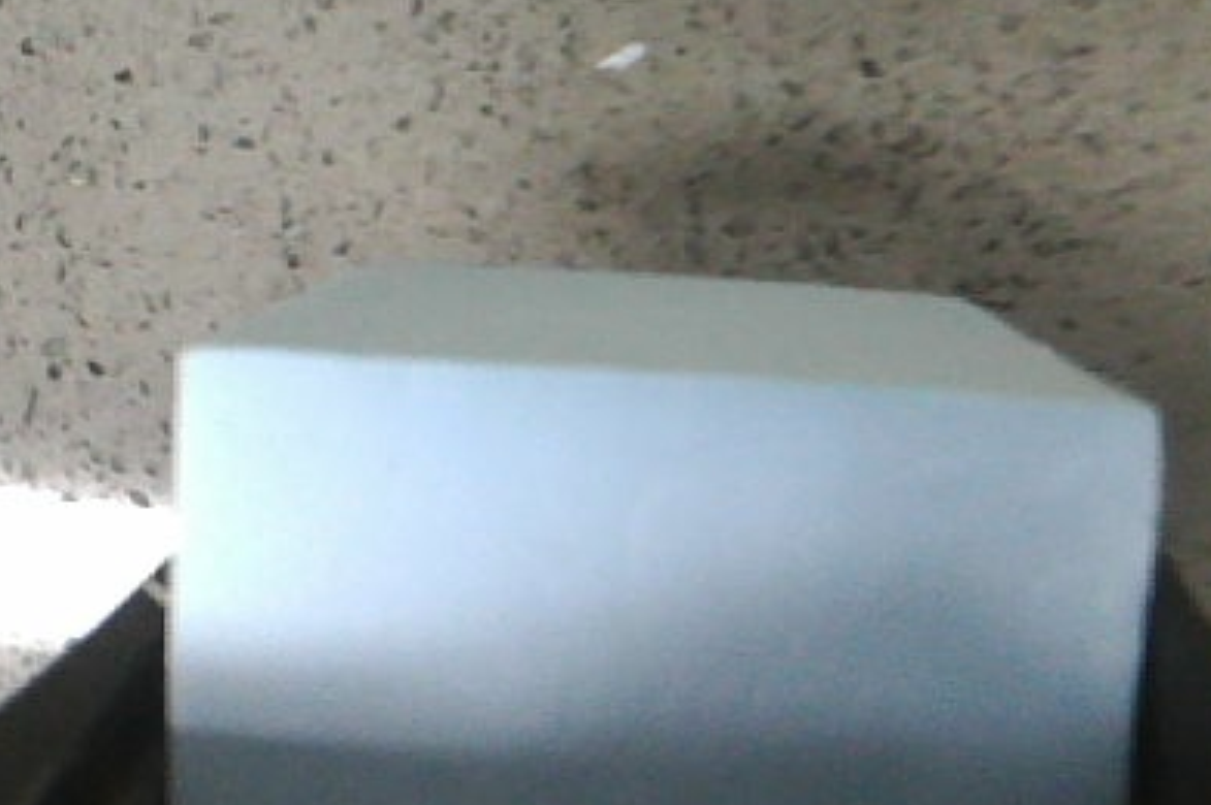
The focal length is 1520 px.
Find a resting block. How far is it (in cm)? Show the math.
Position in the image: (655, 639)
Edges: (171, 634), (1141, 634)
Span in the image = 1141 - 171 = 970 px
Actual span ≈ 5.8 cm
Depth = focal length × actual span / span in the image = 1520 × 5.8 / 970 = 9.1 cm
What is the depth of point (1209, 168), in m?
0.212
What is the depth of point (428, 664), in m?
0.090
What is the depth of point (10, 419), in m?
0.211
